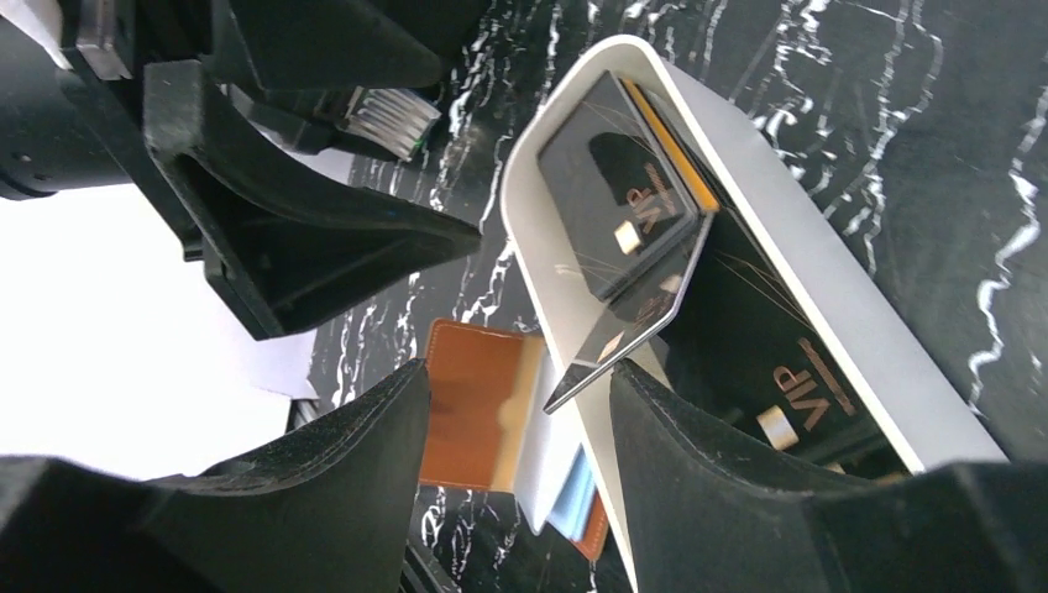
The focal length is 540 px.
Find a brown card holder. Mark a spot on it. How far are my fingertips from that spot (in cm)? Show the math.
Where the fingertips would meet: at (518, 370), depth ≈ 14.9 cm
Brown card holder: at (482, 361), depth ≈ 33.3 cm
Forward = object depth - fingertip depth = 33.3 - 14.9 = 18.4 cm
Right of the fingertips ≈ -2.4 cm
Down from the fingertips ≈ 1.8 cm
Distance = √(forward² + right² + down²) = √(18.4² + (-2.4)² + 1.8²) = 18.6 cm
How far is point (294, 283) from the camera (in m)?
0.168
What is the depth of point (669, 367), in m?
0.200
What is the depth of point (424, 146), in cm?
53.0
